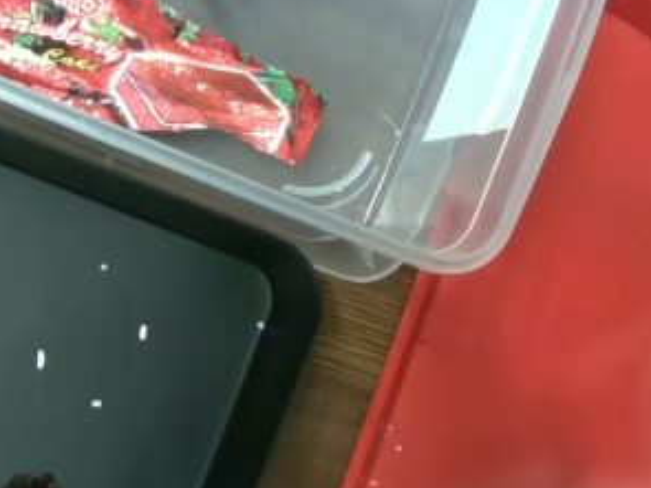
Quick check: how far is the spot at (566, 135) from the spot at (398, 133)?
A. 26.2 cm
B. 46.3 cm
C. 8.3 cm
D. 14.8 cm
C. 8.3 cm
Which has the lower depth value, the spot at (641, 305) or the spot at (182, 396)?
A. the spot at (182, 396)
B. the spot at (641, 305)
A. the spot at (182, 396)
distance camera the spot at (398, 133)
A. 12.0 cm
B. 29.2 cm
C. 18.7 cm
B. 29.2 cm
